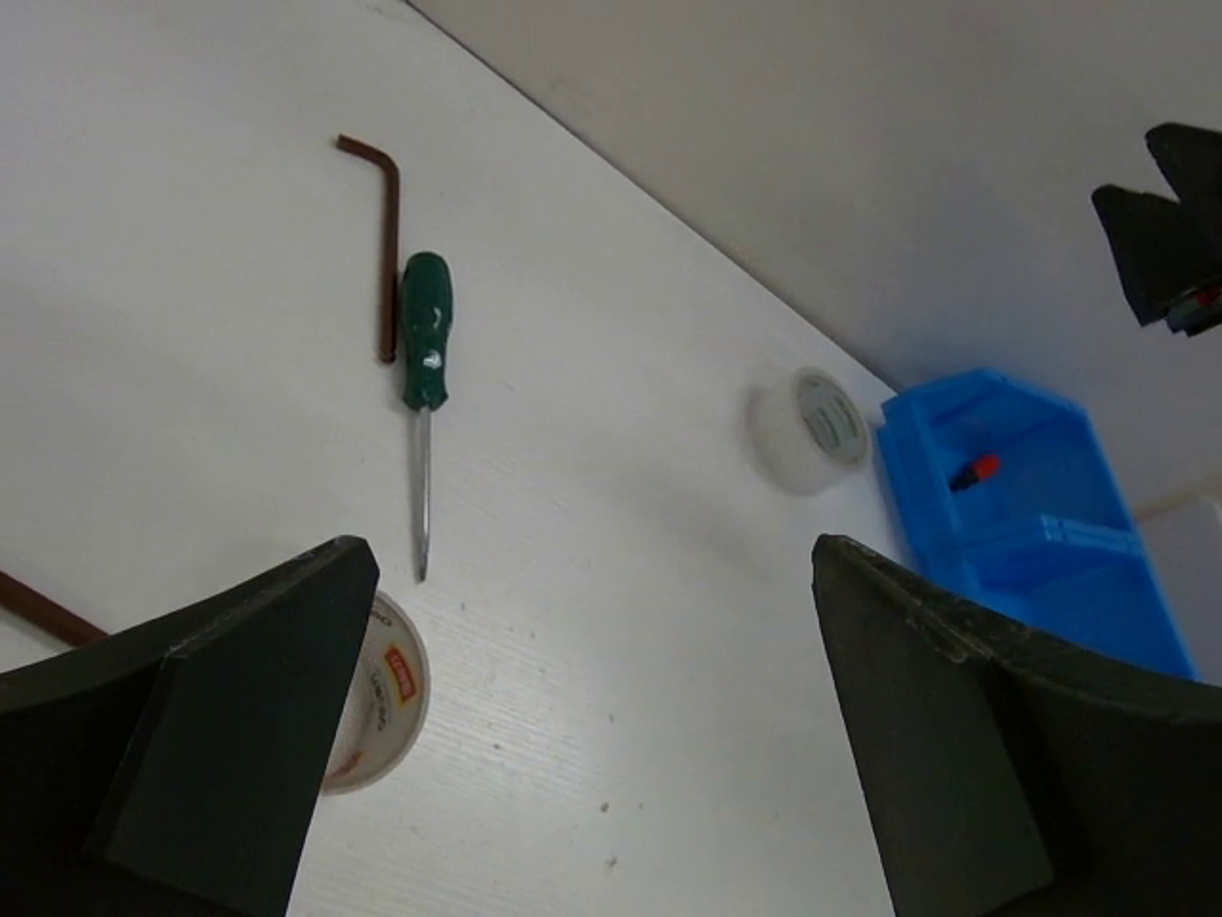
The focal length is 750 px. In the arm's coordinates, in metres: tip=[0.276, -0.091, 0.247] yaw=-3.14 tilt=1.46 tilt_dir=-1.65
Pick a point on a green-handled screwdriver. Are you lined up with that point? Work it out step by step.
Green-handled screwdriver: pixel (426, 291)
Spot straight below the gripper: (278, 744)
Offset right in the image: about 0.019 m
Offset up in the image: about 0.247 m
Image right, in the arm's axes = (cos(yaw), sin(yaw)) = (cos(-3.14), sin(-3.14)) = (-1.000, -0.002)
Image up, in the arm's axes = (-sin(yaw), cos(yaw)) = (0.002, -1.000)
Move = offset right * image right + offset up * image up = 0.019 * (-1.000, -0.002) + 0.247 * (0.002, -1.000) = (-0.019, -0.247) m
Target = tip + move = (0.276, -0.091) + (-0.019, -0.247) = (0.257, -0.338) m
Distance to move = sqrt((-0.019)^2 + (-0.247)^2) = 0.248 m
Lined up (within 0.02 m)? 0.248 >= 0.02, so no
